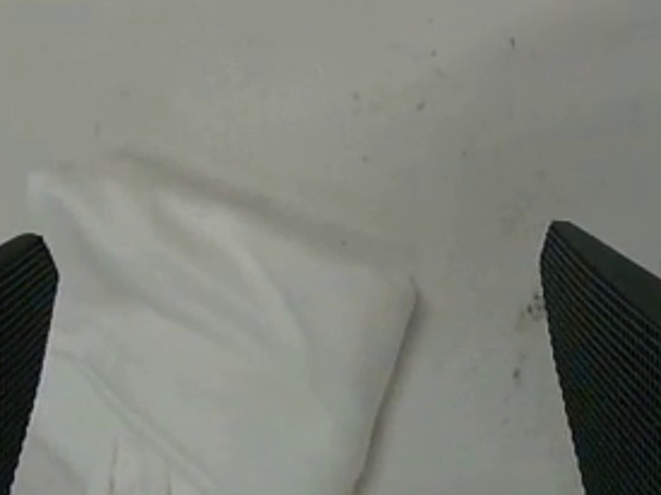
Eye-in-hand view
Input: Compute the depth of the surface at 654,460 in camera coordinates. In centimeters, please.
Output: 10.3
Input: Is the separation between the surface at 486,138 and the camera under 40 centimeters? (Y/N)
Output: Y
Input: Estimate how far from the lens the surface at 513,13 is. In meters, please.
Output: 0.282
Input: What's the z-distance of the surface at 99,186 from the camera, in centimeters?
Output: 33.5
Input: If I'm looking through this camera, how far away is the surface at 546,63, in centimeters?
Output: 27.1
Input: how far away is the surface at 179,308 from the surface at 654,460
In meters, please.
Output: 0.235
